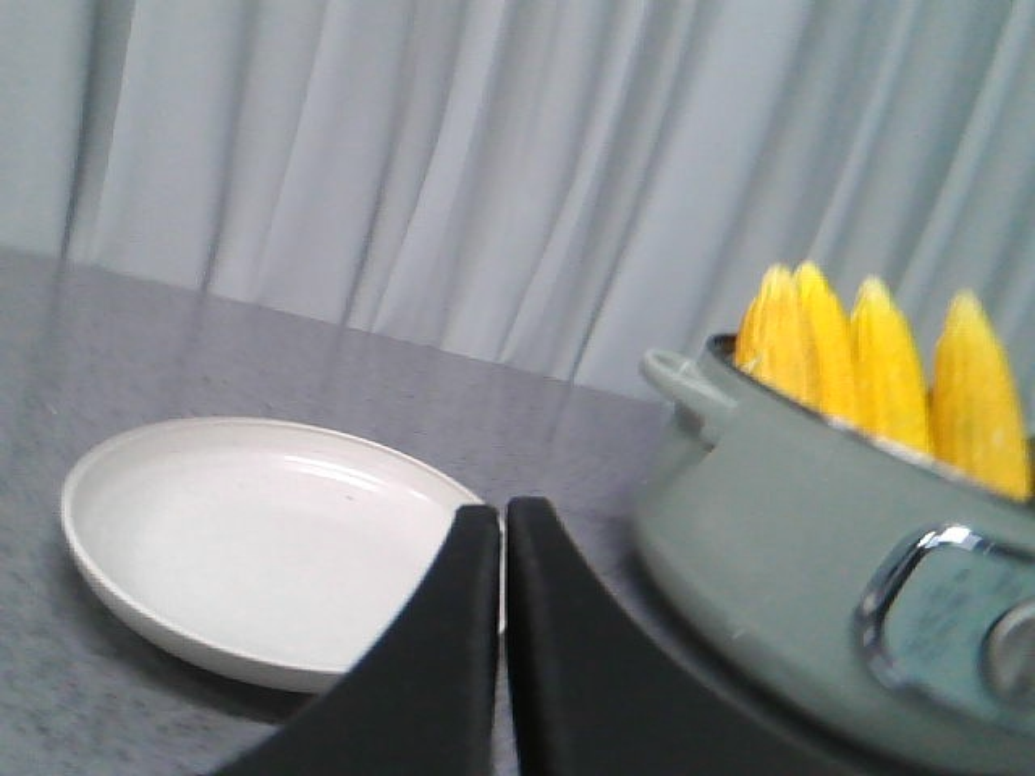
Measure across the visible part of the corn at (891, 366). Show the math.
True size: about 3.8 cm
Opposite edges: (856, 371), (919, 363)
Size in pixels = sqrt((919 - 856)^2 + (371 - 363)^2) = 64 px
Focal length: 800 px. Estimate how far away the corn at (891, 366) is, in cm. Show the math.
Distance = focal length * true size / size in pixels = 800 * 3.8 / 64 = 47.5 cm
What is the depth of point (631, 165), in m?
0.787
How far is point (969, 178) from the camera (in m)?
0.834
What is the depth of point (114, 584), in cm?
27.5
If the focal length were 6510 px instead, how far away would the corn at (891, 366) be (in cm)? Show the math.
Distance = focal length * true size / size in pixels = 6510 * 3.8 / 64 = 386.5 cm
